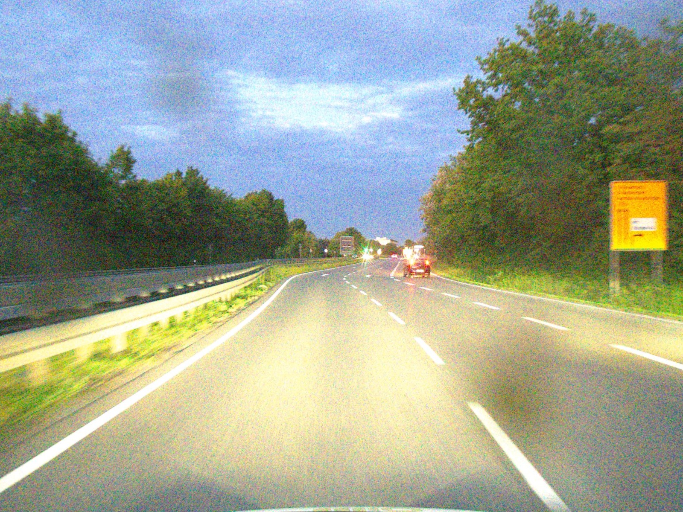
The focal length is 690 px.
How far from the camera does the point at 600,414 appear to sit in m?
7.10

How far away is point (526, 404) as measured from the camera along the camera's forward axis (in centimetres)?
750

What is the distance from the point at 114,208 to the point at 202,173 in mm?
22842

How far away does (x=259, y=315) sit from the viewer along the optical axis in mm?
17593

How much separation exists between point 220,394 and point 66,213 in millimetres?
40386

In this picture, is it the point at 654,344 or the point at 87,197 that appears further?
the point at 87,197

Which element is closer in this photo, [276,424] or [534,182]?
[276,424]

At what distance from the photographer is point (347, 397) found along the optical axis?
302 inches

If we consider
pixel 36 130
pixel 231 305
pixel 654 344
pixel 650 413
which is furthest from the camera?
pixel 36 130

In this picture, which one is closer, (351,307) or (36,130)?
(351,307)

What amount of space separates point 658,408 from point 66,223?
1649 inches

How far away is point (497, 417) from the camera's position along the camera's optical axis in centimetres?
689

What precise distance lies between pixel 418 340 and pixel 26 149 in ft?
111

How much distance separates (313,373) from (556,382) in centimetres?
316

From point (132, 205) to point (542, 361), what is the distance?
5254 cm

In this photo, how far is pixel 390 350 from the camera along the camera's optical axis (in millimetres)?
11651

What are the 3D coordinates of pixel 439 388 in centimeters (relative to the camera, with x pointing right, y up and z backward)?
(117, -152, -830)

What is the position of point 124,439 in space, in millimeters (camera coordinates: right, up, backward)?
(-1800, -1454, -5701)

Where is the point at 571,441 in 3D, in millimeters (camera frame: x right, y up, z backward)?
(1987, -1523, -5984)

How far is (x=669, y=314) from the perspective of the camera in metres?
22.3

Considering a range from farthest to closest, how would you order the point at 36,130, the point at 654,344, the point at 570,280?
the point at 36,130 → the point at 570,280 → the point at 654,344

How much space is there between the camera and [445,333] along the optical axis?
14.6 m

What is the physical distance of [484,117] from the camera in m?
51.1
